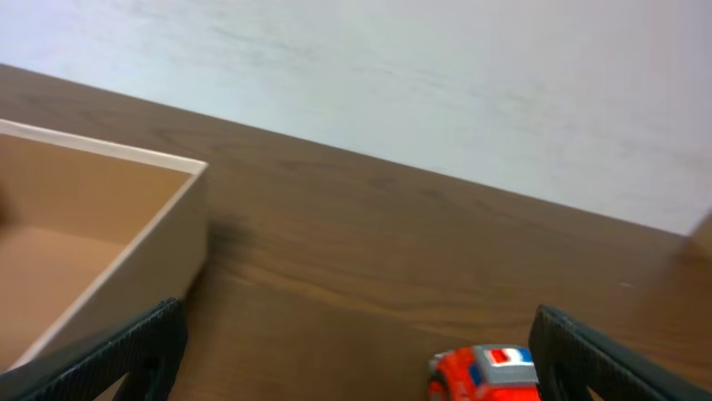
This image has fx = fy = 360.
To center on the red toy truck @ (481, 372), the arm must translate right.
Along the tool axis, the red toy truck @ (481, 372) sits beyond the tool tip by 9 cm.
